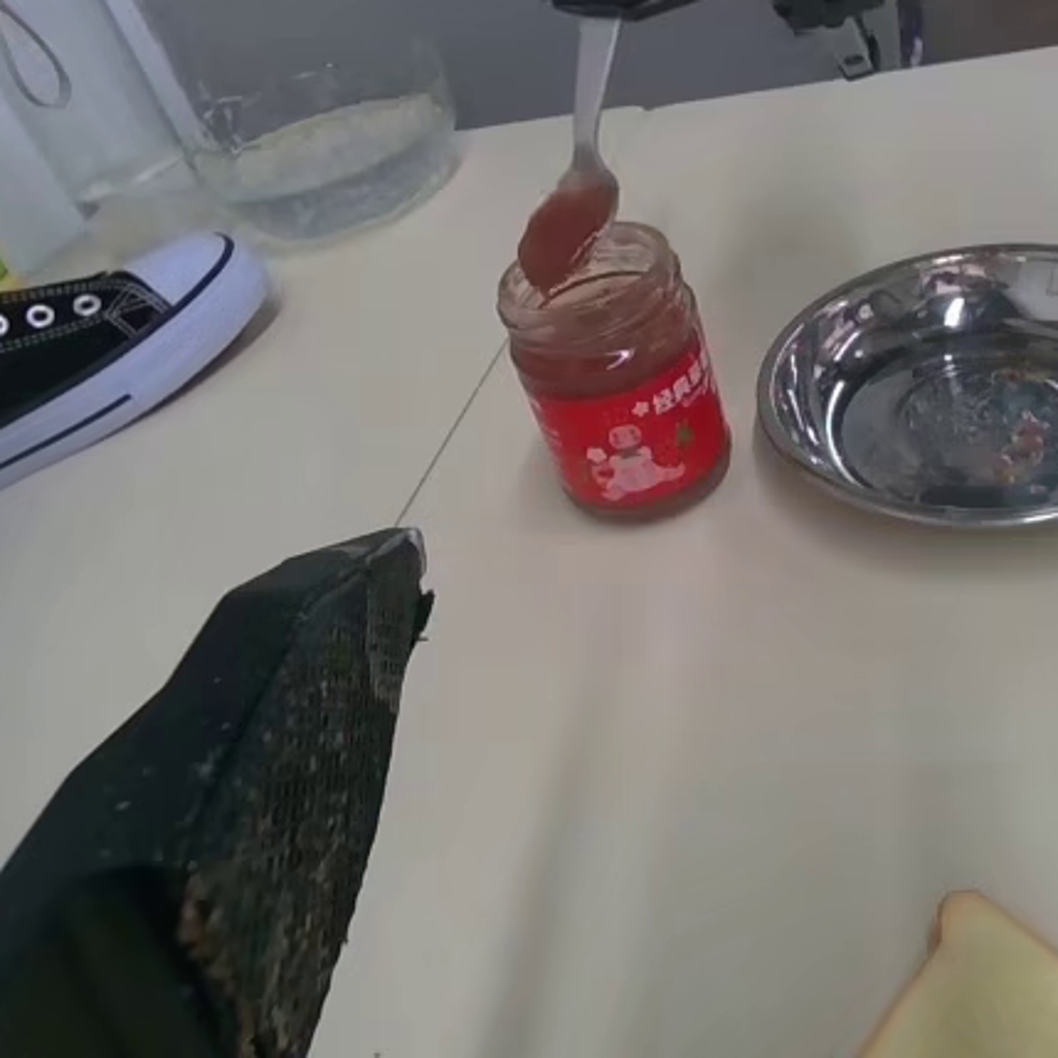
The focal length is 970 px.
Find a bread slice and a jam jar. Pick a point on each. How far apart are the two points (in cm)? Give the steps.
Bread slice: pixel (997, 995), depth ≈ 17.6 cm
Jam jar: pixel (607, 348), depth ≈ 27.7 cm
Offset across the image ≈ 15.3 cm
Depth offset = 27.7 − 17.6 = 10.1 cm
Distance = √(offset across the image² + depth offset²) = √(15.3² + 10.1²) = 18.3 cm
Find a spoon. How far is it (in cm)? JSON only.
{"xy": [573, 218], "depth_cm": 27.3}
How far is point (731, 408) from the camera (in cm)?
35.2
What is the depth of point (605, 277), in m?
0.276
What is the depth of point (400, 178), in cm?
59.3
